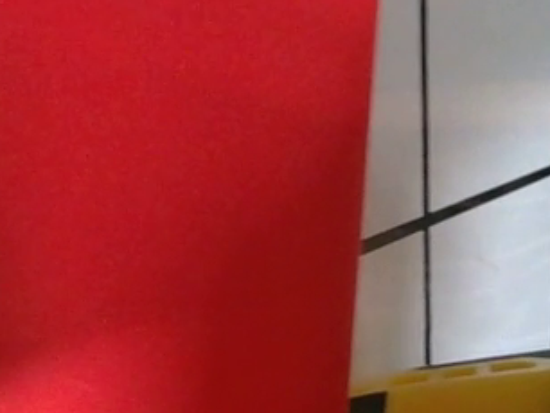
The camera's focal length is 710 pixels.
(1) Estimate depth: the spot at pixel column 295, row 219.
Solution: approx. 14.9 cm
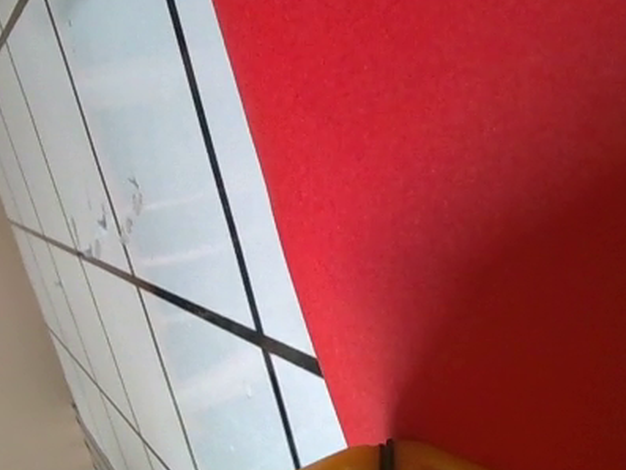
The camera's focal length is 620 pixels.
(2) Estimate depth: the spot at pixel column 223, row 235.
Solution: approx. 13.5 cm
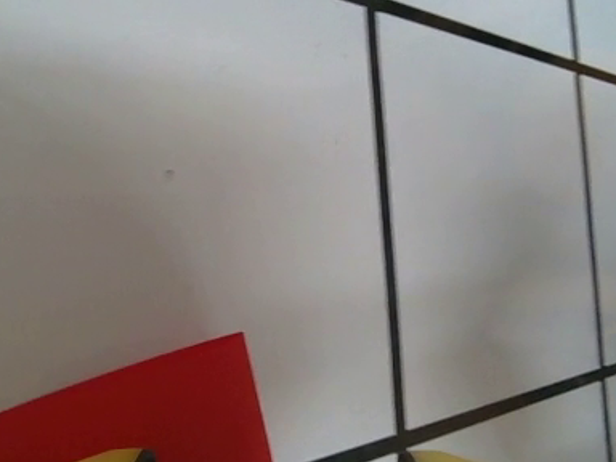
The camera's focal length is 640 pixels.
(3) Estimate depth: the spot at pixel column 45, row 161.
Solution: approx. 9.4 cm
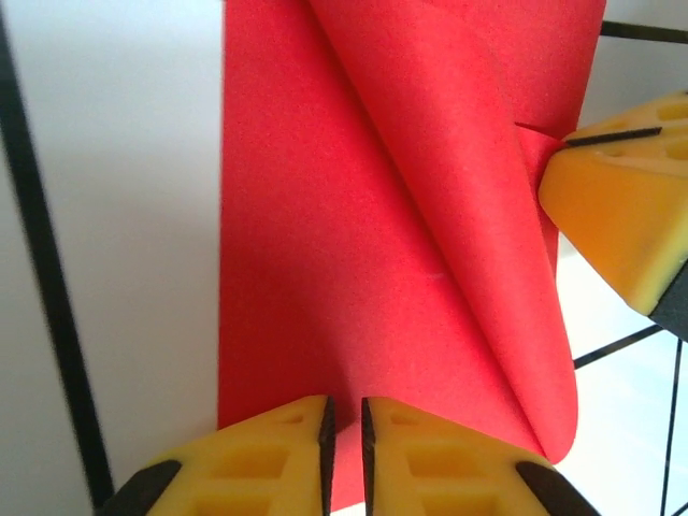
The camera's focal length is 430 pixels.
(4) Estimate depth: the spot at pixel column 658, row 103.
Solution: approx. 10.9 cm
